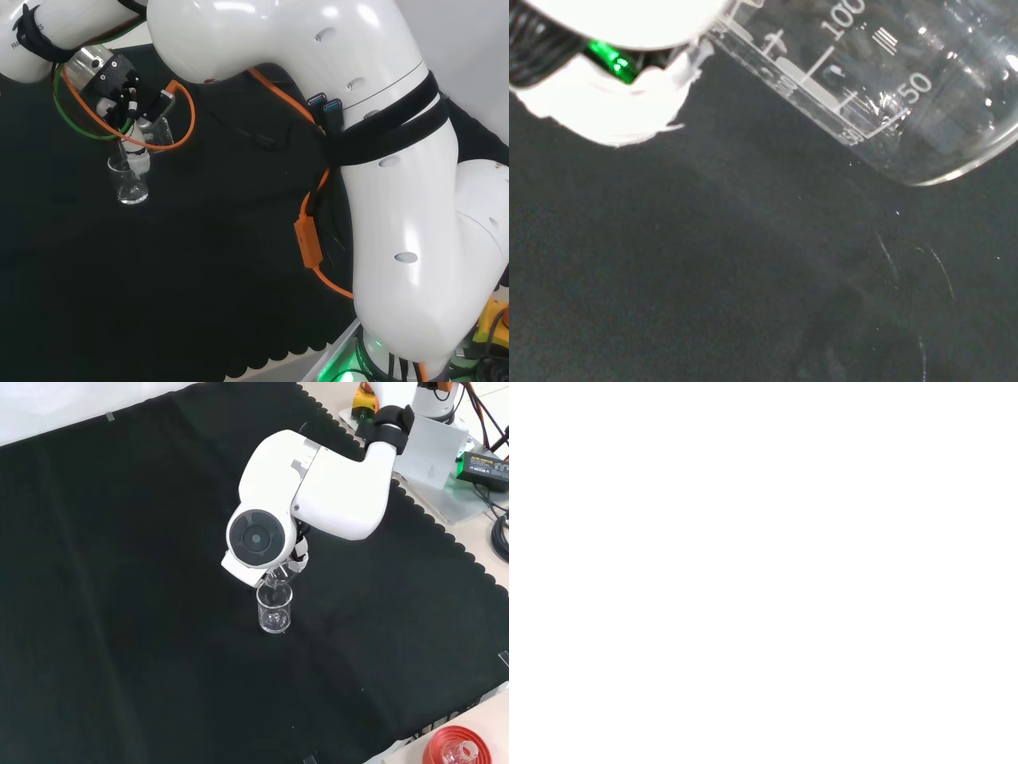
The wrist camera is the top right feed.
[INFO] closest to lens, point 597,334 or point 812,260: point 597,334
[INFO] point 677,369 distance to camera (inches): 8.8
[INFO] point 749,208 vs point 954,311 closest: point 749,208
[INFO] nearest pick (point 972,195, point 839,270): point 839,270
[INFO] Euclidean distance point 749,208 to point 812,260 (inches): 1.7
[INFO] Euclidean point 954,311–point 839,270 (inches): 3.1
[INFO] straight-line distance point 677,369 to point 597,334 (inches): 1.5
